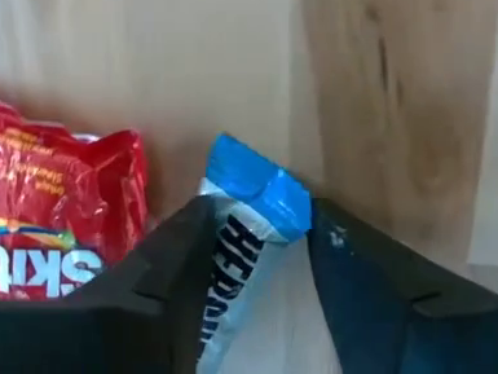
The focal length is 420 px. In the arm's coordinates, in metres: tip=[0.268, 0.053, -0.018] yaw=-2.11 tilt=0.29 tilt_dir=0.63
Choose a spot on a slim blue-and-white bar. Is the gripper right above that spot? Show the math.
Slim blue-and-white bar: at (246, 237)
Spot straight below the gripper: (267, 217)
Error right in the image ≈ -0.002 m
Error up in the image ≈ 0.003 m
Image right, in the arm's axes = (cos(yaw), sin(yaw)) = (cos(-2.11), sin(-2.11)) = (-0.513, -0.858)
Image up, in the arm's axes = (-sin(yaw), cos(yaw)) = (0.858, -0.513)
Move = error right * image right + error up * image up = -0.002 * (-0.513, -0.858) + 0.003 * (0.858, -0.513) = (0.004, 0.000) m
Target = tip + move = (0.268, 0.053) + (0.004, 0.000) = (0.272, 0.053) m
Length of the move = sqrt(0.004^2 + 0.000^2) = 0.004 m
Lined up (within 0.02 m)? 0.004 < 0.02, so yes
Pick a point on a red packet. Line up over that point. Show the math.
Red packet: at (21, 199)
Spot straight below the gripper: (267, 217)
Error right in the image ≈ -0.054 m
Error up in the image ≈ 0.010 m
Image right, in the arm's axes = (cos(yaw), sin(yaw)) = (cos(-2.11), sin(-2.11)) = (-0.513, -0.858)
Image up, in the arm's axes = (-sin(yaw), cos(yaw)) = (0.858, -0.513)
Move = error right * image right + error up * image up = -0.054 * (-0.513, -0.858) + 0.010 * (0.858, -0.513) = (0.036, 0.041) m
Target = tip + move = (0.268, 0.053) + (0.036, 0.041) = (0.304, 0.094) m
Length of the move = sqrt(0.036^2 + 0.041^2) = 0.055 m
Lined up before the move (within 0.02 m)? 0.055 >= 0.02, so no
